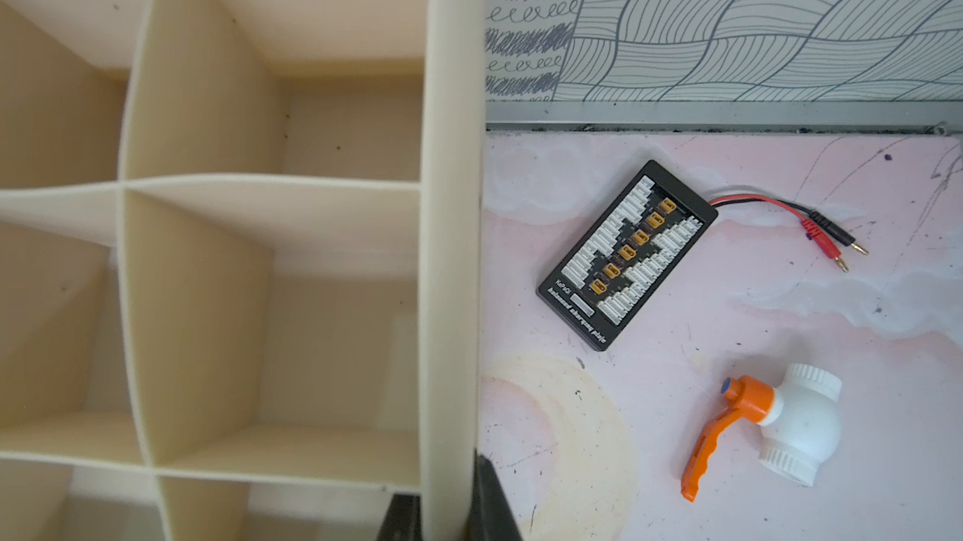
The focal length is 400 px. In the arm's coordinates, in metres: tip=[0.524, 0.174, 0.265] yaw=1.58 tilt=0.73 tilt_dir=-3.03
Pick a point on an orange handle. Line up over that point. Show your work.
Orange handle: at (751, 394)
Spot straight below the gripper: (443, 487)
Error right in the image ≈ 0.204 m
Error up in the image ≈ 0.013 m
Image right, in the arm's axes = (cos(yaw), sin(yaw)) = (cos(1.58), sin(1.58)) = (-0.009, 1.000)
Image up, in the arm's axes = (-sin(yaw), cos(yaw)) = (-1.000, -0.009)
Move = error right · image right + error up · image up = 0.204 · (-0.009, 1.000) + 0.013 · (-1.000, -0.009) = (-0.015, 0.204) m
New position = tip + move = (0.524, 0.174) + (-0.015, 0.204) = (0.509, 0.378) m
Length of the move = √((-0.015)² + 0.204²) = 0.205 m
Lined up before moving (within 0.02 m)? 0.205 ≥ 0.02, so no
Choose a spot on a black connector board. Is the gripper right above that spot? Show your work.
Black connector board: at (623, 258)
Spot straight below the gripper: (443, 487)
Error right in the image ≈ 0.127 m
Error up in the image ≈ 0.111 m
Image right, in the arm's axes = (cos(yaw), sin(yaw)) = (cos(1.58), sin(1.58)) = (-0.009, 1.000)
Image up, in the arm's axes = (-sin(yaw), cos(yaw)) = (-1.000, -0.009)
Move = error right · image right + error up · image up = 0.127 · (-0.009, 1.000) + 0.111 · (-1.000, -0.009) = (-0.112, 0.126) m
New position = tip + move = (0.524, 0.174) + (-0.112, 0.126) = (0.412, 0.300) m
Length of the move = √((-0.112)² + 0.126²) = 0.169 m
Lined up (within 0.02 m)? 0.169 ≥ 0.02, so no
